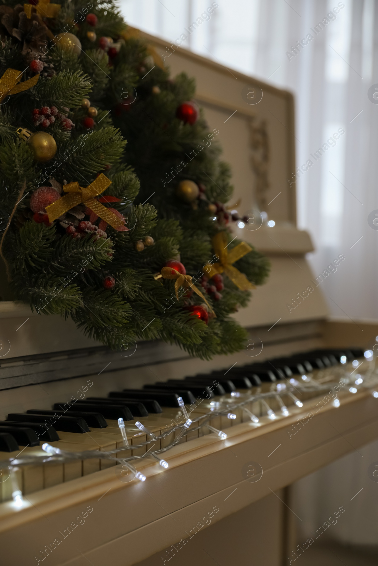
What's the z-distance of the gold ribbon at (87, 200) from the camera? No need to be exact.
79 cm
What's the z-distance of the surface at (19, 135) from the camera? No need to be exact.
77 cm
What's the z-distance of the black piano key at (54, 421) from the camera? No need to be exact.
76 cm
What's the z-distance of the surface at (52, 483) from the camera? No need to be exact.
68 cm
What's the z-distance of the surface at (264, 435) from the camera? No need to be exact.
88 cm
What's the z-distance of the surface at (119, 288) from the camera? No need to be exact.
81 cm
